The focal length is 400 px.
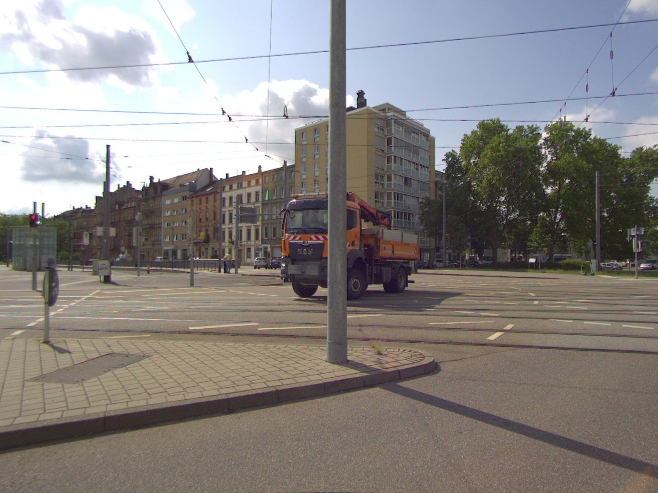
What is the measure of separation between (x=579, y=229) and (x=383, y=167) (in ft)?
92.6

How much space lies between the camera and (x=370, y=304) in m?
11.6

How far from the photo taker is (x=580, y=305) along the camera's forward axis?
38.1 ft

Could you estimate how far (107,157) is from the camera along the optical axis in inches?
943

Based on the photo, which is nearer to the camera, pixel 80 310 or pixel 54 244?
pixel 80 310

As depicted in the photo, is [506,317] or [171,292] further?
[171,292]

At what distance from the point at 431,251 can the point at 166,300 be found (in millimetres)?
65045

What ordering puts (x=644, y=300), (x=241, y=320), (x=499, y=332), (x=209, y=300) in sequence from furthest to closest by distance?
(x=644, y=300), (x=209, y=300), (x=241, y=320), (x=499, y=332)

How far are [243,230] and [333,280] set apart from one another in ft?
250

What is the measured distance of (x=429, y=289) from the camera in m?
17.4

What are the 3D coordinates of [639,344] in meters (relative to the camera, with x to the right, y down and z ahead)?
(4.94, 1.50, 6.41)

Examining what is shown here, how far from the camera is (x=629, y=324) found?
8253 mm

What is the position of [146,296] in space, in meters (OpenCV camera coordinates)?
(-6.15, 1.62, 13.65)

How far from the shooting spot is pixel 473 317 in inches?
357

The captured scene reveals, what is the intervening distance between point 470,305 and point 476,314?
6.26 ft

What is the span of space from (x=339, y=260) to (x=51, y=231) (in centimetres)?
4646

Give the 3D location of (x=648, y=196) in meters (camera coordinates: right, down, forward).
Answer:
(44.42, -6.65, 56.13)

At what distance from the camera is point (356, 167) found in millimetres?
60056

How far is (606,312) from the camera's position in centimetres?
1009

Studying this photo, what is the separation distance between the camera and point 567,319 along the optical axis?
876 cm

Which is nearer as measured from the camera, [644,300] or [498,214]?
[644,300]

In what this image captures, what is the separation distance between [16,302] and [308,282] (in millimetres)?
8956

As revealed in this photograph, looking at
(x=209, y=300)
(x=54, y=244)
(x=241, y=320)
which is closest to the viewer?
(x=241, y=320)
